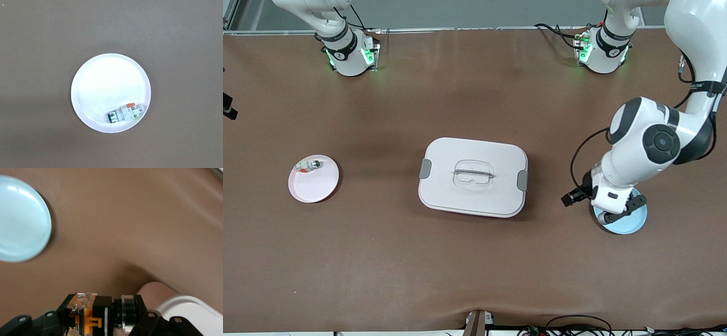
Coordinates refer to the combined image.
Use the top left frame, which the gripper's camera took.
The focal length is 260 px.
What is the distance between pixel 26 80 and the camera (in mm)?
613

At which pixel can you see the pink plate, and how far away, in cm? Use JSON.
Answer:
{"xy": [105, 86], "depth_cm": 61.7}

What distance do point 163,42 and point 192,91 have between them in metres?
0.137

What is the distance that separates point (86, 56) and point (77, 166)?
269 millimetres

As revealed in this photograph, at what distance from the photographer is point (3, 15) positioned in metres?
0.597

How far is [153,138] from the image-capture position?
639 mm

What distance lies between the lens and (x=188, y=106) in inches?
24.99

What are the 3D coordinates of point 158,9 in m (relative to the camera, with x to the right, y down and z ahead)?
(0.108, -0.171, 0.609)

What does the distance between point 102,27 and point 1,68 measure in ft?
0.841

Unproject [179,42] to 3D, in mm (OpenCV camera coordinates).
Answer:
(159, -96, 619)

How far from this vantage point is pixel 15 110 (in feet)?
2.032

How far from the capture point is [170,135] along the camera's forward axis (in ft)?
2.100

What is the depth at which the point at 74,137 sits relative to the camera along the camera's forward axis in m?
0.632

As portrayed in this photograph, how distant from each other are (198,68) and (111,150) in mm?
284

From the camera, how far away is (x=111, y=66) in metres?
0.611
